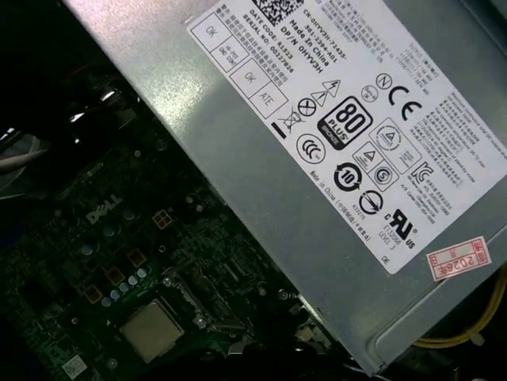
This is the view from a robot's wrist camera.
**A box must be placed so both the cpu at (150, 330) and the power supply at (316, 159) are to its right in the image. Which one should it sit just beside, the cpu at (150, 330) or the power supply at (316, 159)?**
the cpu

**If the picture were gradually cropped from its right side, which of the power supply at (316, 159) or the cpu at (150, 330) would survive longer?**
the cpu

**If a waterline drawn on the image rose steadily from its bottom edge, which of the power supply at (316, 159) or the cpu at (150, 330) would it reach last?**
the power supply

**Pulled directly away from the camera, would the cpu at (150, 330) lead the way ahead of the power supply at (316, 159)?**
yes

